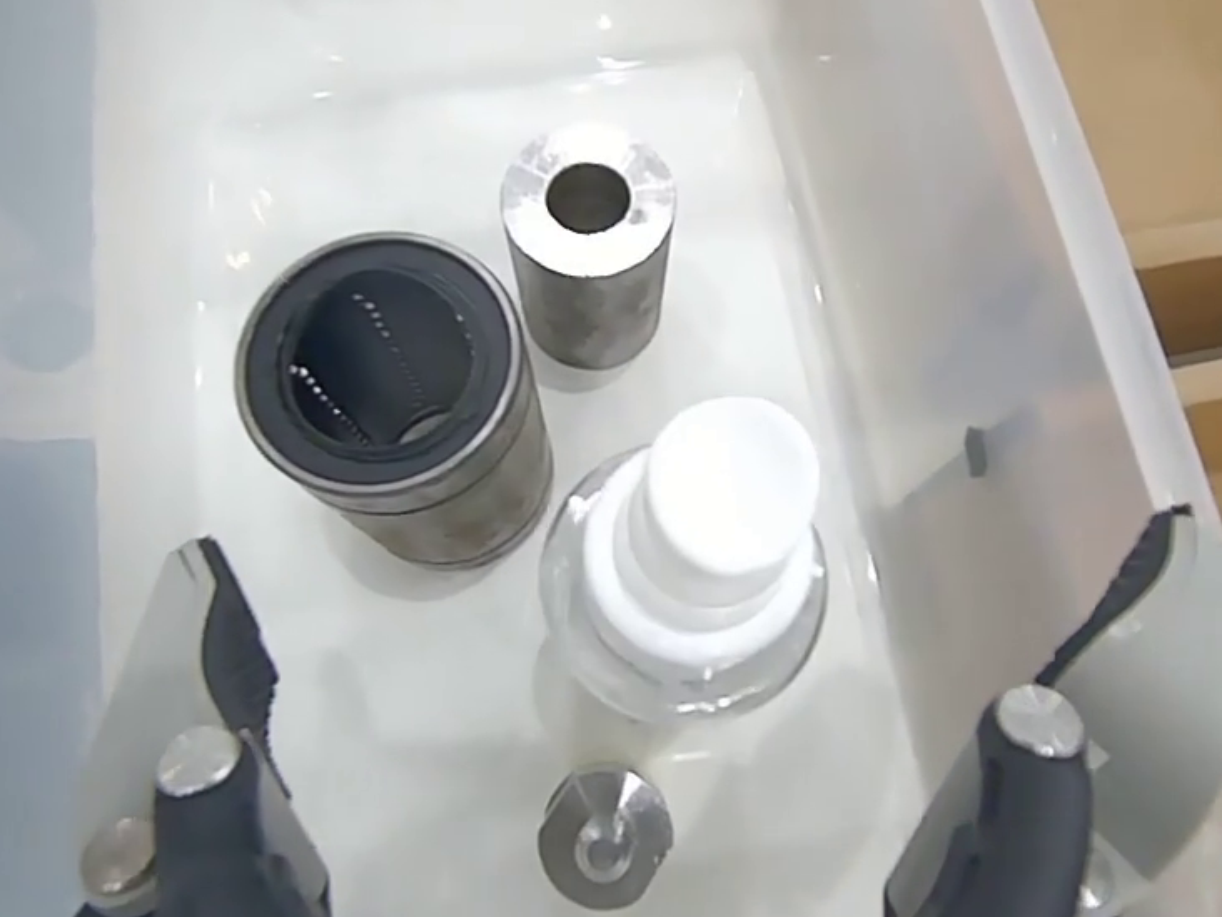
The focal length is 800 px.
A gripper closing on the plain metal sleeve located at (593, 253) needs an opening of about 0.035m.
Taking its longest dimension, the plain metal sleeve located at (593, 253) measures about 0.058m.
The photo places the black-lined cylindrical bearing located at (388, 420) at a depth of 0.195m.
The plain metal sleeve located at (593, 253) and the bin located at (1050, 146) differ in depth, and the closer of them is the bin.
